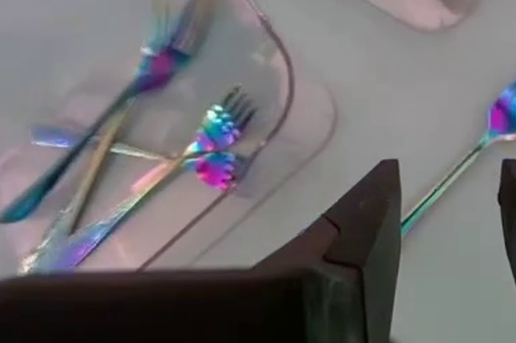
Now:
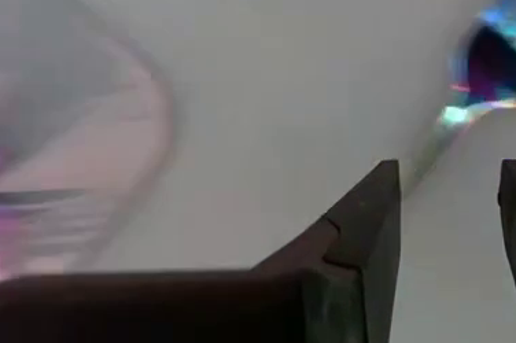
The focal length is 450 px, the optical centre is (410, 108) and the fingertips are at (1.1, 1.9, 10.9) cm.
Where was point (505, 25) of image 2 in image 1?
[513, 96]
